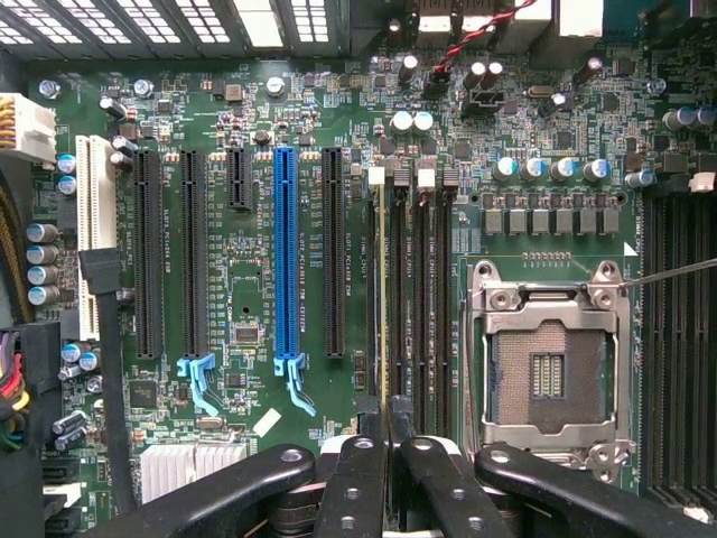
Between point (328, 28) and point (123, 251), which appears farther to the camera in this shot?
point (123, 251)

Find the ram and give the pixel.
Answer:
(382, 291)

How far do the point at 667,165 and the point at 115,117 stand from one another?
246mm

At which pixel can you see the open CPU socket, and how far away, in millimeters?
(548,370), 198 millimeters

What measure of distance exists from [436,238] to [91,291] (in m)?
0.145

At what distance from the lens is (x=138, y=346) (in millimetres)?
192

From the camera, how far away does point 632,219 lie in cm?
19.9

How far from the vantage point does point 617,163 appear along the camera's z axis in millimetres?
199

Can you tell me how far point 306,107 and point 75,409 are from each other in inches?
6.82

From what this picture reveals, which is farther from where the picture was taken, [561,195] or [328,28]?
[561,195]

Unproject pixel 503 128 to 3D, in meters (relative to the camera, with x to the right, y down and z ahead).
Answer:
(0.066, -0.066, 0.198)

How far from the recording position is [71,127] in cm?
19.6

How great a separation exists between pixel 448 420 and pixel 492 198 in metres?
0.102

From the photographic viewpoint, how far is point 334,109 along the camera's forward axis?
0.648 ft

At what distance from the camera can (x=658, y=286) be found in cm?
19.9

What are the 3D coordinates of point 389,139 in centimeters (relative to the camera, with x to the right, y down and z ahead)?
(1.4, -6.1, 19.8)

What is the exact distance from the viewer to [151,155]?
0.620 ft

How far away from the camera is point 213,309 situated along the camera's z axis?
0.199 metres

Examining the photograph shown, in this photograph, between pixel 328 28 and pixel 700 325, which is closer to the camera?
pixel 328 28
